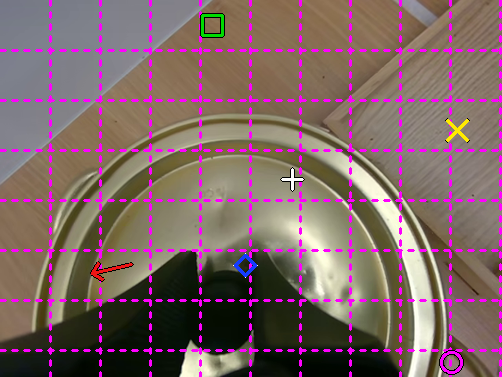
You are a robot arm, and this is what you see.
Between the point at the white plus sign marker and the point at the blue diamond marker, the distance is 4.5 centimetres.
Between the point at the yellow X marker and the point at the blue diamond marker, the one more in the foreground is the point at the blue diamond marker.
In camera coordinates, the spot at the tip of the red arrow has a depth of 14.2 centimetres.
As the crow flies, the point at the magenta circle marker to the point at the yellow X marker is 16.1 centimetres.
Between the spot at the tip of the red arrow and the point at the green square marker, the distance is 21.5 centimetres.
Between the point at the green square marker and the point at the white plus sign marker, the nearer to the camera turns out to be the point at the white plus sign marker.
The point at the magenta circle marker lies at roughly 20.4 centimetres from the camera.
